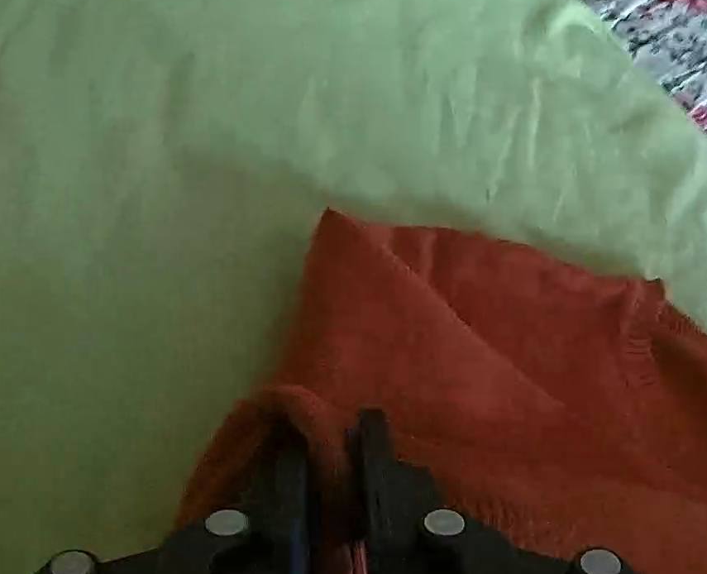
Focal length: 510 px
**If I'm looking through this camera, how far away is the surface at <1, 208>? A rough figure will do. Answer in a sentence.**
That's 137 mm.

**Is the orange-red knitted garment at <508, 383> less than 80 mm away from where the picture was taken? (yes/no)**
no

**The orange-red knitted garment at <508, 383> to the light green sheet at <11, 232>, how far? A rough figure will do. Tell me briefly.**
Just about 170 mm.

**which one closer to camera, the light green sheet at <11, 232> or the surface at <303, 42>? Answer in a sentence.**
The light green sheet at <11, 232> is the nearer one.

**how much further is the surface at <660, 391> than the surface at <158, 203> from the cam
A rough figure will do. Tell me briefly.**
About 61 mm.

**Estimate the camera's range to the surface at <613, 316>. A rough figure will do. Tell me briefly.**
Roughly 217 mm from the viewpoint.

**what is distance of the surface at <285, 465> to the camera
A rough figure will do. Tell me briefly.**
95 mm from the camera.

